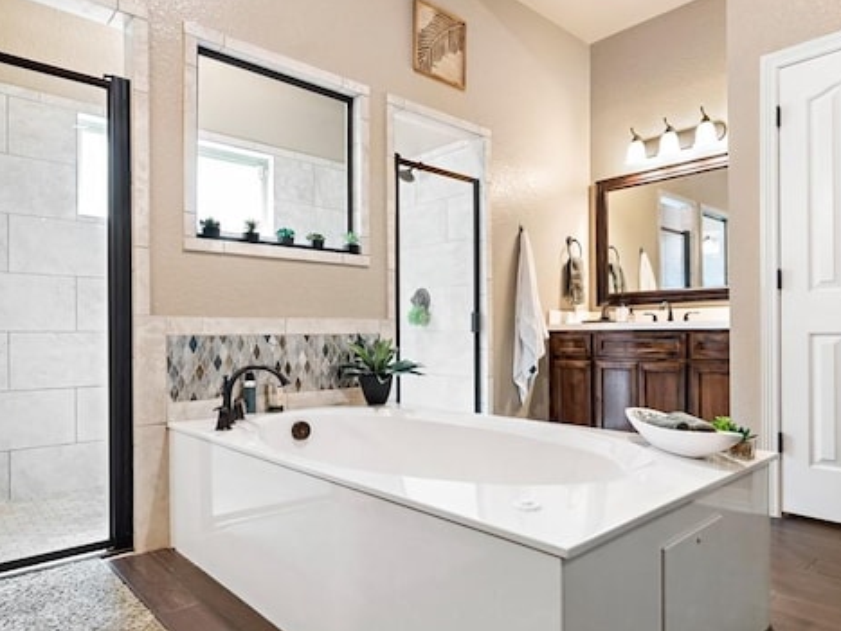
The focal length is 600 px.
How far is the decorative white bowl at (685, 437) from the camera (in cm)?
159.8
